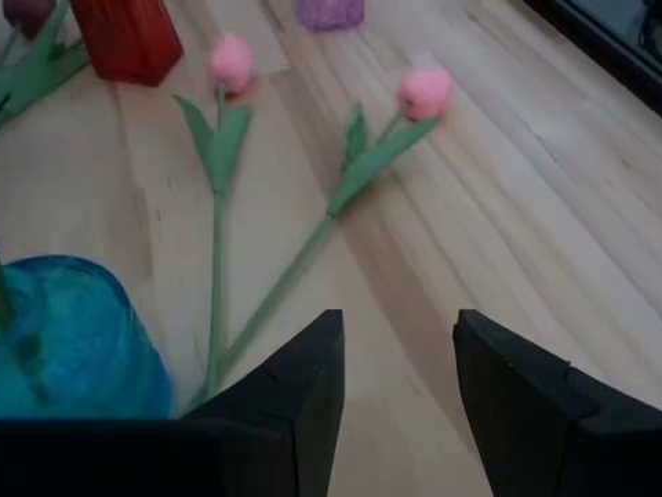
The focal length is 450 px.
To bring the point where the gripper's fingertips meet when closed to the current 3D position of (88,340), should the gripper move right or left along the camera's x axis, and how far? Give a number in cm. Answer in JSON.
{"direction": "left", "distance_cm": 9.6}

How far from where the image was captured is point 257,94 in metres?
0.349

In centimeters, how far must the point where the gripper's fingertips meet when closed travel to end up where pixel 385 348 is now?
12.7

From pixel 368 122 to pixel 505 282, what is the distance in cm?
15.5

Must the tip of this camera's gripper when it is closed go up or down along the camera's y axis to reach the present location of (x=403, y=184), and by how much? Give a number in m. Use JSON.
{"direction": "up", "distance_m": 0.062}

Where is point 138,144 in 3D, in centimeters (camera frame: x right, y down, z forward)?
(-13.2, -7.2, 31.8)

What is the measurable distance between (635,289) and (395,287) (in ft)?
0.460

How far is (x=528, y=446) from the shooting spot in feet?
0.222

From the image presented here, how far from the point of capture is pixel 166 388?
204 mm

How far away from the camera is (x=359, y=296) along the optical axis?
0.248m

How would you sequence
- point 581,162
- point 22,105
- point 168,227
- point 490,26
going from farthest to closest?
point 490,26 → point 22,105 → point 581,162 → point 168,227

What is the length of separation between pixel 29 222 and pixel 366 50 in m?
0.281

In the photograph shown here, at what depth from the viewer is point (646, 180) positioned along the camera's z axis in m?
0.295

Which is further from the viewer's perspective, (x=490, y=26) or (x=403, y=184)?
(x=490, y=26)

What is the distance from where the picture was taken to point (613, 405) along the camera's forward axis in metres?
0.060

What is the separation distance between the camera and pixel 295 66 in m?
0.369

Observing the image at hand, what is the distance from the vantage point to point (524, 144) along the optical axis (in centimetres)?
31.6

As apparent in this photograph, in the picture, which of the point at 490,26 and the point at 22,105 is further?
the point at 490,26

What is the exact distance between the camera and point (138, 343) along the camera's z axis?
0.172 meters

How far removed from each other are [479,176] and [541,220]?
5.0 centimetres

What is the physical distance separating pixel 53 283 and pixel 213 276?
0.106m

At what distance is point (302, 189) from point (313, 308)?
0.086 meters

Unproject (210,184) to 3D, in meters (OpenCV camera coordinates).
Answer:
(-0.078, -0.042, 0.296)

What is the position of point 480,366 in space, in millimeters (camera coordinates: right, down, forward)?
(30, 23, 86)

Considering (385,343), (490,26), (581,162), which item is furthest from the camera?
(490,26)

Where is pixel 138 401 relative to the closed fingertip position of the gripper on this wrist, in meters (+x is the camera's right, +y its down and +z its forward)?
(-0.089, 0.038, 0.062)
